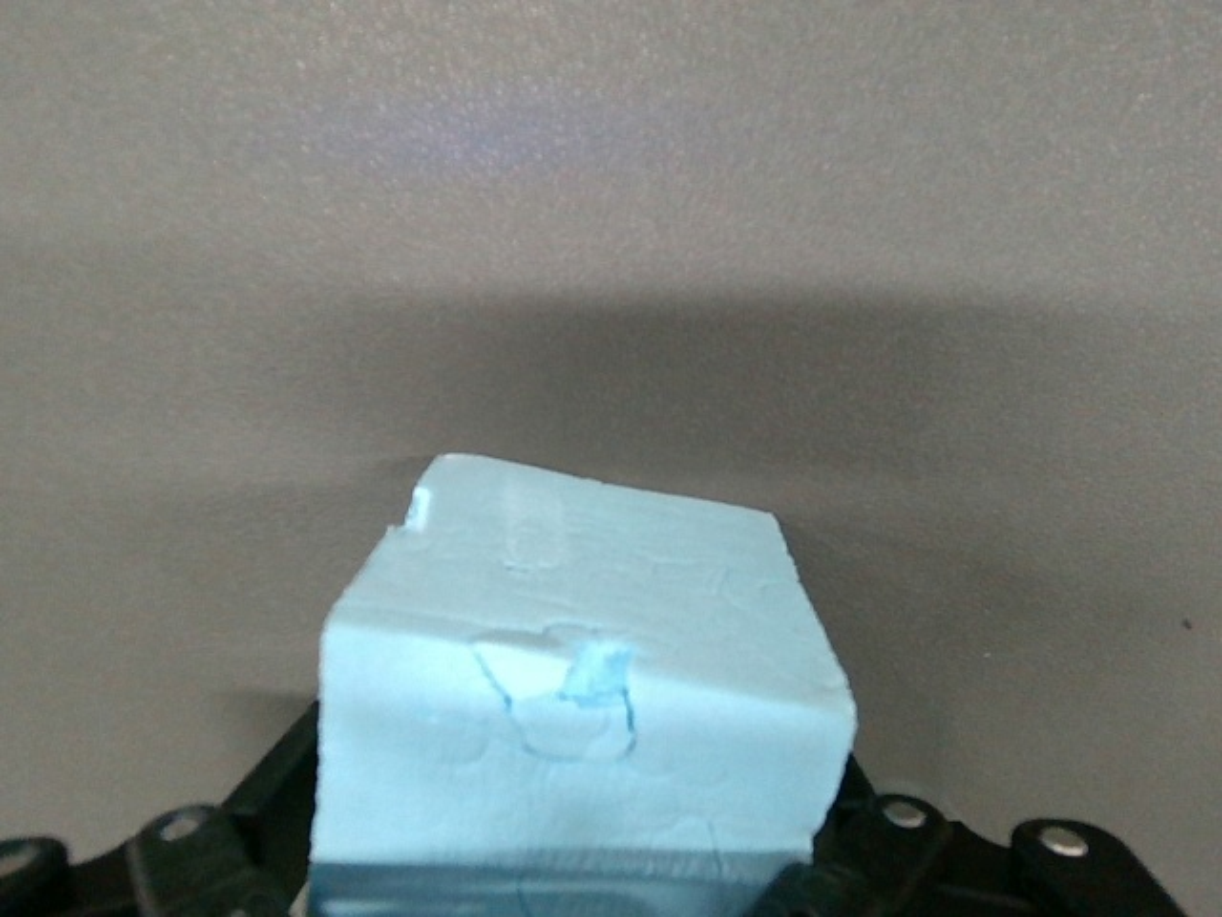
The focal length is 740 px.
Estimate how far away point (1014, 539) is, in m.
0.14
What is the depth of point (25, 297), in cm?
12.3
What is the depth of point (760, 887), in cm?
9.4
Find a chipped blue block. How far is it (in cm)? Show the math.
Location: (587, 702)
Endpoints: (321, 685), (846, 685)
Size in the image = 846 - 321 = 525 px
Actual size ~ 6.1 cm
Depth = focal length * actual size / size in the image = 740 * 6.1 / 525 = 8.6 cm
